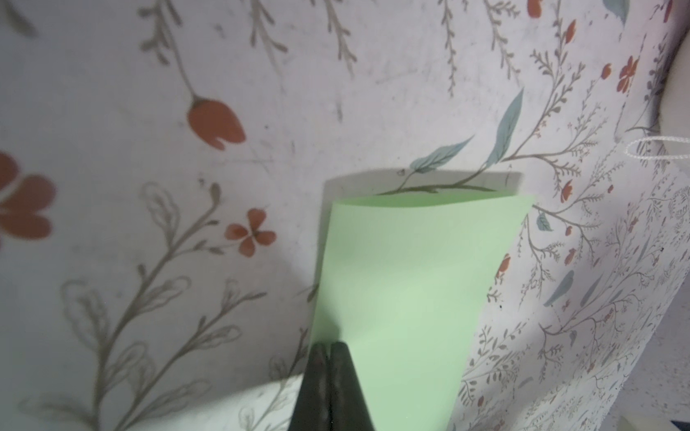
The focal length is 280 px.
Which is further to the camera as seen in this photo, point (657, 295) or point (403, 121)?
point (657, 295)

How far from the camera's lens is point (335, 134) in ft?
0.24

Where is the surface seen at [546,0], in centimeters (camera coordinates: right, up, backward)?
(7.0, 7.1, -9.7)

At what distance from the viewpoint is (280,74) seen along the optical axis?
0.06 meters

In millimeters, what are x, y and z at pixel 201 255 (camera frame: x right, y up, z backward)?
(-35, -9, -66)

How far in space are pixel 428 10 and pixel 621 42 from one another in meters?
0.12

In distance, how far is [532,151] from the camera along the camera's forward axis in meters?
0.12

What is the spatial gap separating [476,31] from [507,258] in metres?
0.10

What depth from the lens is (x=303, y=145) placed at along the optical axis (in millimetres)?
70

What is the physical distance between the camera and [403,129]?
0.08m

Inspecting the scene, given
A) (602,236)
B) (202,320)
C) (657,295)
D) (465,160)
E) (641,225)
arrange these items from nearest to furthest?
1. (202,320)
2. (465,160)
3. (602,236)
4. (641,225)
5. (657,295)

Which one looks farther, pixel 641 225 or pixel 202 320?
pixel 641 225

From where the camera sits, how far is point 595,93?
0.442 ft

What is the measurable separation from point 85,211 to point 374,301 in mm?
85

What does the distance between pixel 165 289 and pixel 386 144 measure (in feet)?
0.23

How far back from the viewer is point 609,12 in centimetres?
11.8

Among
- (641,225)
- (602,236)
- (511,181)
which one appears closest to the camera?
(511,181)

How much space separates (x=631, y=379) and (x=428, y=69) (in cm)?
73.1

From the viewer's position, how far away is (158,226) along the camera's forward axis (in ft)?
0.20

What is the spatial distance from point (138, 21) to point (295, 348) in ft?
0.29

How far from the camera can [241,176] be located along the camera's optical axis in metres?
0.07

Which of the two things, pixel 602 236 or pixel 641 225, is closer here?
pixel 602 236

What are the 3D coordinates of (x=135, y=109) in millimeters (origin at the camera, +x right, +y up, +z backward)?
(-40, 19, -50)
